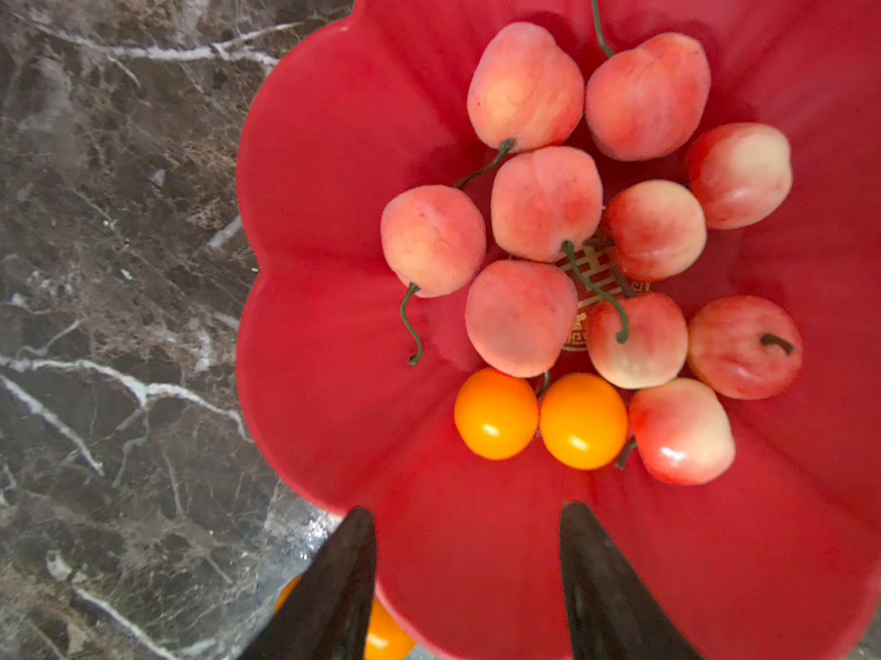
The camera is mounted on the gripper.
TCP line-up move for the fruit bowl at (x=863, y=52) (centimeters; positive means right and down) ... (12.4, -9.5)
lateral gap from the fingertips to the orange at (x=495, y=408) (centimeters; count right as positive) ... 1.0
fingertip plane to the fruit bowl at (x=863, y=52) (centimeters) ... 8.5
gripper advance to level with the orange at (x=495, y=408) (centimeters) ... 5.7
